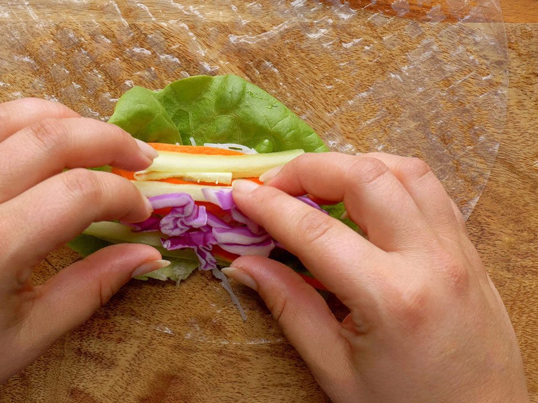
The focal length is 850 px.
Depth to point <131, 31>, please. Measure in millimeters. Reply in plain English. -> It's roughly 352 mm from the lens.
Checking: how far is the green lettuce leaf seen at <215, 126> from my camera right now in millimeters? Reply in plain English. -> It's roughly 342 mm from the lens.
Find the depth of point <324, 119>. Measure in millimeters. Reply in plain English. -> It's about 350 mm away.
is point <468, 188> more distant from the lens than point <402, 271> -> Yes
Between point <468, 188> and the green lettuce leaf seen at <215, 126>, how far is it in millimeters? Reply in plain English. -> Looks like 105 mm.
